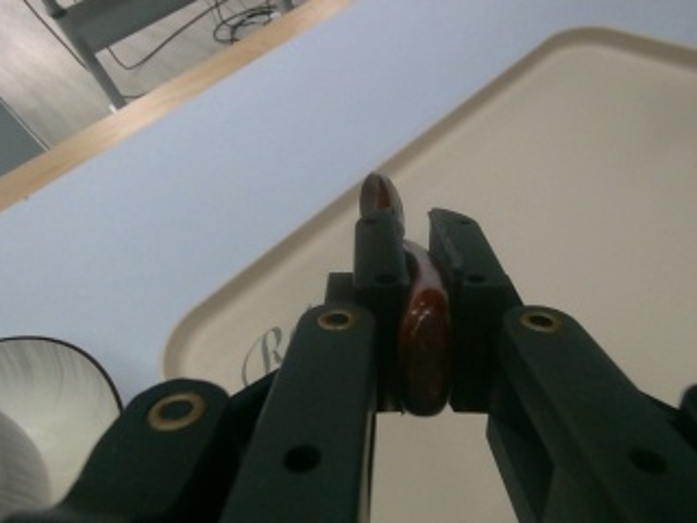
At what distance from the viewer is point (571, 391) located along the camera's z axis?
6.0cm

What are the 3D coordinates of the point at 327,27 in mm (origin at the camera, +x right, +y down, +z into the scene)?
(-19, -227, 459)

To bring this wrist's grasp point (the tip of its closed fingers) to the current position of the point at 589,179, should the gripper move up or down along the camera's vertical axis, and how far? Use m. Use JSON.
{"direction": "up", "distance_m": 0.043}

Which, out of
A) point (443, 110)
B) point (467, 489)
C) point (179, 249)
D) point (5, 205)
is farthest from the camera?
point (5, 205)

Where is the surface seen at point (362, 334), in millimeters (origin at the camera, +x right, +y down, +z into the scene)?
(2, 11, 74)

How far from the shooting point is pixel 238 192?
13.07 inches

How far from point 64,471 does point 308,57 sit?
1.180ft

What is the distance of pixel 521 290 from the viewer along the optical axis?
0.753 feet

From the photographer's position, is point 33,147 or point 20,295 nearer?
point 20,295

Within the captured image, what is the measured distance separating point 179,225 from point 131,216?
0.145 ft

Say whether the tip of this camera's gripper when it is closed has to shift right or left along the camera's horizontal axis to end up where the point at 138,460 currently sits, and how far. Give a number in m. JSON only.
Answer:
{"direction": "left", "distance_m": 0.036}

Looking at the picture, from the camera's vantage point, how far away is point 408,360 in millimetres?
85

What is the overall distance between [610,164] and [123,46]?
8.337 feet

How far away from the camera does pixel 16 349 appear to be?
9.71 inches

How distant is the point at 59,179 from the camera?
392 mm

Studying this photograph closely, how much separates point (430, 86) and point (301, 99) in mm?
105

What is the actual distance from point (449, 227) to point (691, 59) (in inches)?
12.21

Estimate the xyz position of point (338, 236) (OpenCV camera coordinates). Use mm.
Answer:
(-5, -15, 280)

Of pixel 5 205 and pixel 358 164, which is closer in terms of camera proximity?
pixel 358 164

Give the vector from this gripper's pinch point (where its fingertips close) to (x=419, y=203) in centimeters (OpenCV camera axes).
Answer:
(3.0, -3.0, 17.4)

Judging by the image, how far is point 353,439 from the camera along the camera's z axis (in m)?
0.055

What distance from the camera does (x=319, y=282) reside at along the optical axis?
0.262 metres

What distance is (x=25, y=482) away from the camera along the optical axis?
169 millimetres

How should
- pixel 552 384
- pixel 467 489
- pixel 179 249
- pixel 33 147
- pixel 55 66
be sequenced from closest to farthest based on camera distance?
pixel 552 384, pixel 467 489, pixel 179 249, pixel 33 147, pixel 55 66

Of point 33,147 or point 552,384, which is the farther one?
point 33,147

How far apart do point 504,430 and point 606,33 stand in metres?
0.361

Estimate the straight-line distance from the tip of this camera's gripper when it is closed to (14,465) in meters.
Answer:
0.157
